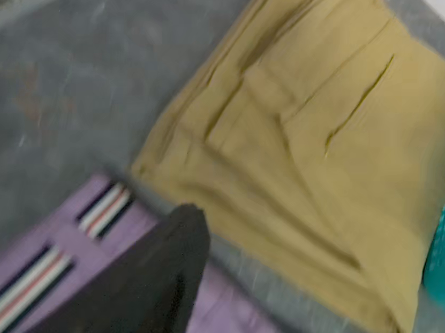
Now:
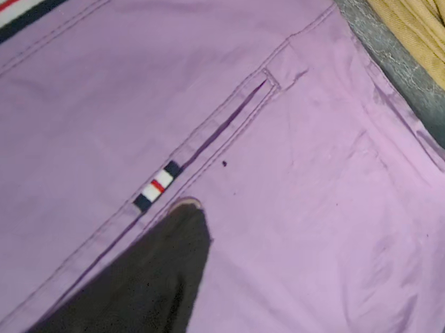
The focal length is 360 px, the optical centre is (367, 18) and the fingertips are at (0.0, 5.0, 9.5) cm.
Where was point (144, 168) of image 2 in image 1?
out of view
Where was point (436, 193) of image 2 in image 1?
out of view
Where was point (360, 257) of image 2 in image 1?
out of view
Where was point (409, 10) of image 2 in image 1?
[320, 268]
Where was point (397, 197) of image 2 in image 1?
out of view
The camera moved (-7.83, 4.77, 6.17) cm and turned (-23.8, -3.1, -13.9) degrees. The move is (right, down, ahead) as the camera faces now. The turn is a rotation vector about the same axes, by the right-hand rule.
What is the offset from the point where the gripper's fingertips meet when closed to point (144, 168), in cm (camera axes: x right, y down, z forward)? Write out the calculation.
In image 1: out of view, so can't triangulate
Estimated depth ≈ 17.5 cm
Right of the camera ≈ -10.9 cm
Down from the camera ≈ 6.9 cm
From the fingertips = (right, down, depth) − fingertips = (-10.9, 6.9, 17.5) − (0.0, 5.0, 9.5) = (-10.9, 1.9, 8.0) cm
Between the fingers? no
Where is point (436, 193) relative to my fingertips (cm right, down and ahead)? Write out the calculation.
In image 1: out of view, so can't triangulate
Estimated depth ≈ 27.1 cm
Right of the camera ≈ 5.1 cm
Down from the camera ≈ 12.4 cm
From the fingertips = (right, down, depth) − fingertips = (5.1, 12.4, 27.1) − (0.0, 5.0, 9.5) = (5.1, 7.4, 17.6) cm
Between the fingers? no
